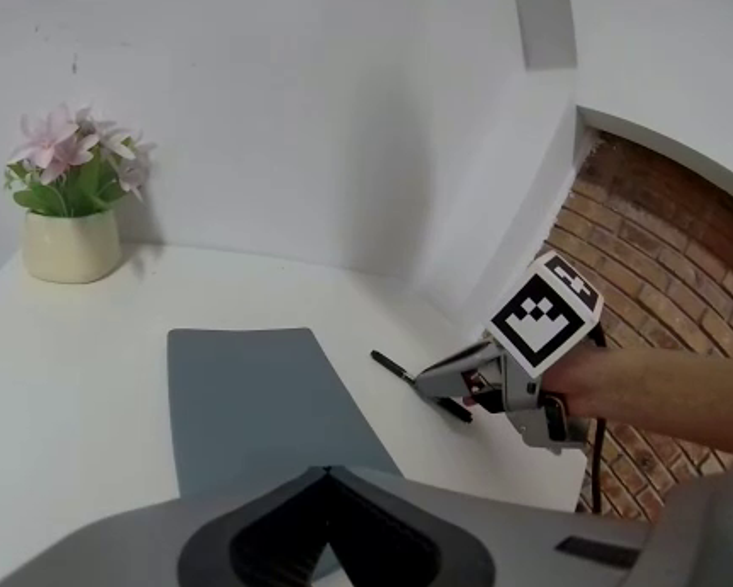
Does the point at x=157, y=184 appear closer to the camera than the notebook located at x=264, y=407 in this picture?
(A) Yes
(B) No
B

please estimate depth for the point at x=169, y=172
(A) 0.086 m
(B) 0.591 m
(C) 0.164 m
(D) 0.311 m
D

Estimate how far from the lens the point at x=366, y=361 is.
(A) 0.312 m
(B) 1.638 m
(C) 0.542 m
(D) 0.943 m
A

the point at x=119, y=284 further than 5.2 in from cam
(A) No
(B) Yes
B

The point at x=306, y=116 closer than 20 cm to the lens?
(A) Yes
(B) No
B

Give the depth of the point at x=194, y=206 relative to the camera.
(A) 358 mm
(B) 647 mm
A

